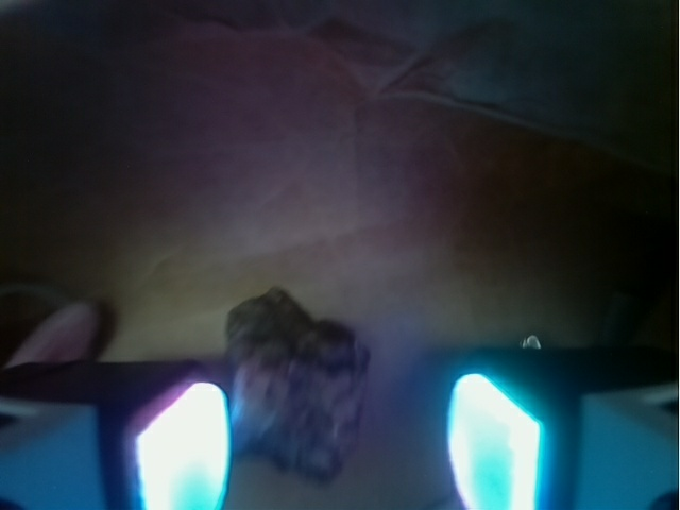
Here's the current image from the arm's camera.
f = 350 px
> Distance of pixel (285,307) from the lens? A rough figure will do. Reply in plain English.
Looking through the camera, pixel (285,307) is about 9 centimeters away.
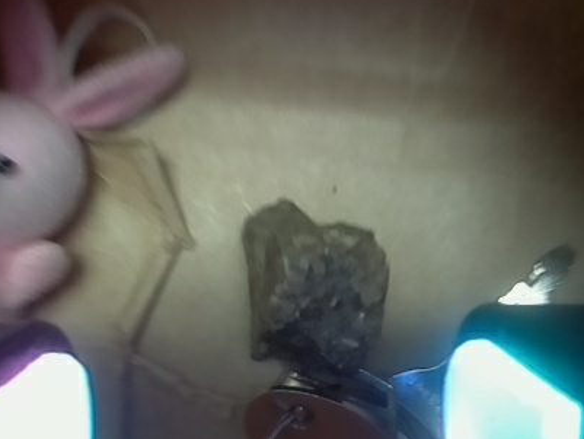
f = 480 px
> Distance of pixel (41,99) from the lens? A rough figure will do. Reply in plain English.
Looking through the camera, pixel (41,99) is about 10 centimeters away.
